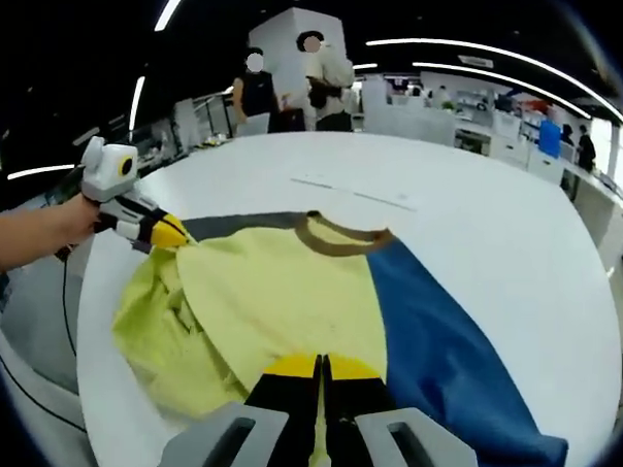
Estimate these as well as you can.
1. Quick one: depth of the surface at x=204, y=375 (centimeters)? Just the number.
12.3
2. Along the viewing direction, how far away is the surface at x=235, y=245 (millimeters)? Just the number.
259
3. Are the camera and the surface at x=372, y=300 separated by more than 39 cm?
No
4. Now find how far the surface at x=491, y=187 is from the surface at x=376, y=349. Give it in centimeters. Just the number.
45.1
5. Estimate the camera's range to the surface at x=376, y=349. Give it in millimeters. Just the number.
143
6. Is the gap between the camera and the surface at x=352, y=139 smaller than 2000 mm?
Yes
